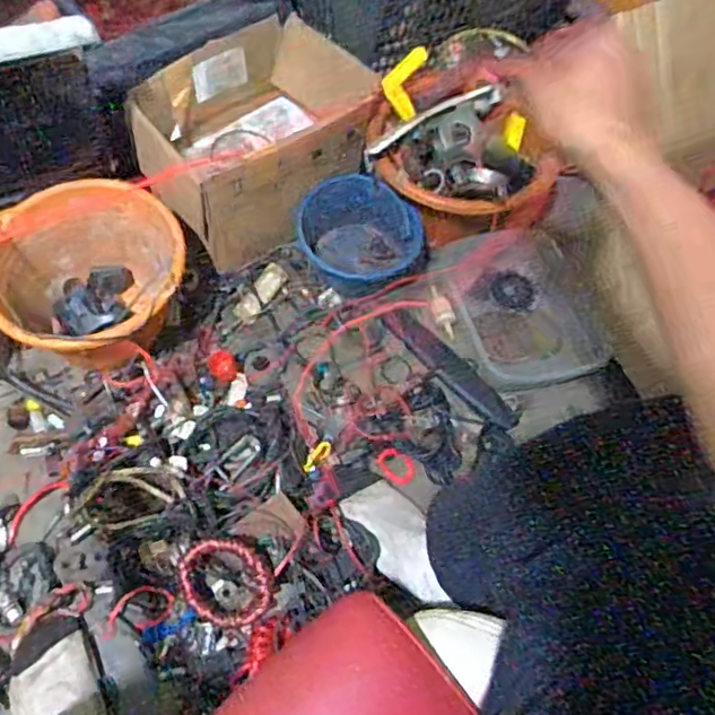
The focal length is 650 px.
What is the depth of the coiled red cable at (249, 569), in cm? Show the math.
Edges: (178, 579), (274, 579)
Actual size ≈ 10.5 cm
Apparent size = 274 - 178 = 96 px
Depth = focal length · actual size / apparent size = 650 · 10.5 / 96 = 71.1 cm
